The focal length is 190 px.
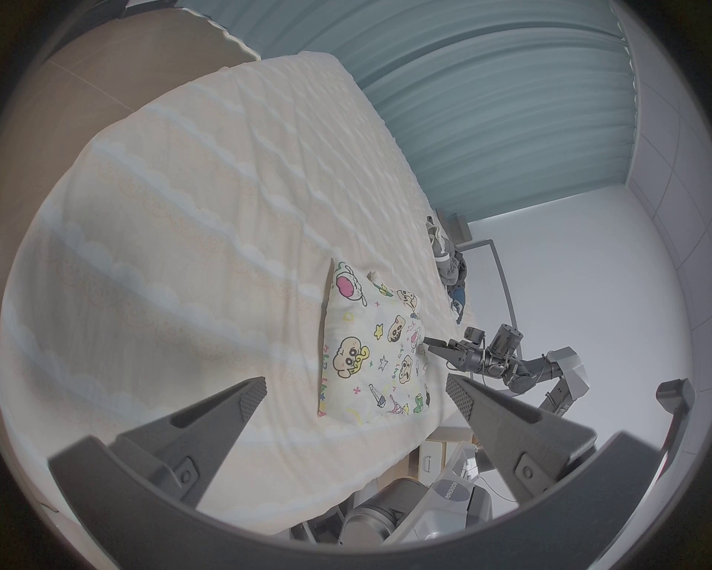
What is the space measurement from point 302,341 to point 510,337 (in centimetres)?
41.7

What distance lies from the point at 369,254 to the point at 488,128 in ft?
5.295

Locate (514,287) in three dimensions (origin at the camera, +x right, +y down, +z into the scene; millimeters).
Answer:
(1471, 22, 1455)

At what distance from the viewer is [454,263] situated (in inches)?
35.80

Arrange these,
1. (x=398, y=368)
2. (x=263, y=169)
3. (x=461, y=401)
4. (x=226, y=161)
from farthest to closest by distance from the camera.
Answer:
(x=398, y=368) → (x=263, y=169) → (x=226, y=161) → (x=461, y=401)

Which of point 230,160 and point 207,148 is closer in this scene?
point 207,148

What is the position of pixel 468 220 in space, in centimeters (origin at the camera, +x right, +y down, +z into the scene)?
(131.1, -74.6, 196.6)

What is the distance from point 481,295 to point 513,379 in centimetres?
153.3

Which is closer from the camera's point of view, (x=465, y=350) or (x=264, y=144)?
(x=264, y=144)

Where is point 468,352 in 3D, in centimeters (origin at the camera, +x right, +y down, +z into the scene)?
(23.7, 14.1, 35.3)

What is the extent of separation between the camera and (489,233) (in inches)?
70.13

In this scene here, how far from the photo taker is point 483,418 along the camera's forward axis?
6.1 cm

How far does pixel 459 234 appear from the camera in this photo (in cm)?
197.5

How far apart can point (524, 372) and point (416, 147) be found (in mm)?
1603

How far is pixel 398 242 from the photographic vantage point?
0.517 m

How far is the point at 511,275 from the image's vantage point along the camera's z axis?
150.4 centimetres

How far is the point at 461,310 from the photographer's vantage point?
1.081m

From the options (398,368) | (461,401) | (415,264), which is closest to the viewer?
(461,401)

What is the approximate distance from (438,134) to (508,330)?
1.501 m

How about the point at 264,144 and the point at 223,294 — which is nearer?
the point at 223,294

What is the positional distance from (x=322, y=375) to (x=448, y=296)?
3.407 ft

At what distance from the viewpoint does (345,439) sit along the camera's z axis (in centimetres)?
20.1

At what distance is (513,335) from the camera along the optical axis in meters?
0.330
